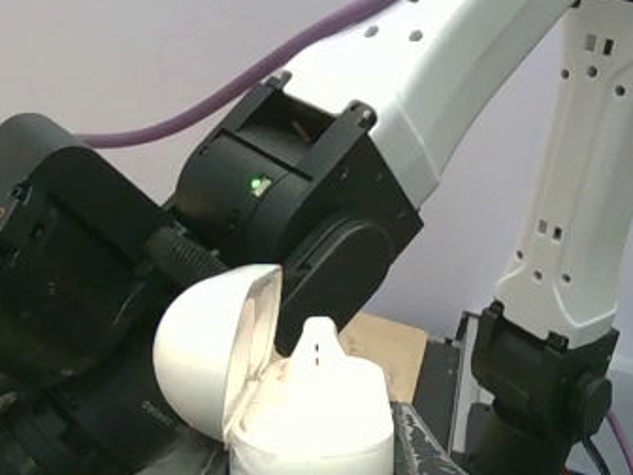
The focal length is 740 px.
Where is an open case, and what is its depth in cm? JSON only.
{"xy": [309, 443], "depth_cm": 9.7}
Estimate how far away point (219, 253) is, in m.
0.263
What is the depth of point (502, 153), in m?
0.741
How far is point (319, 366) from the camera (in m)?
0.119
